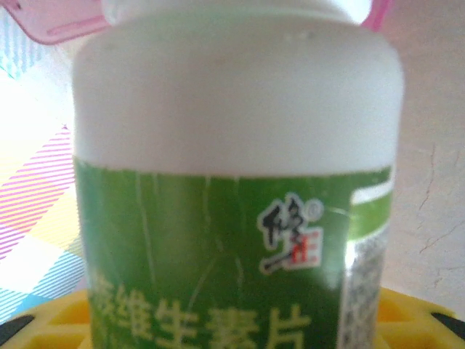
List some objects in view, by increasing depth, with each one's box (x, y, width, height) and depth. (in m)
pink plastic basket: [0, 0, 391, 44], 0.174 m
colorful checkered cloth: [0, 128, 84, 195], 0.496 m

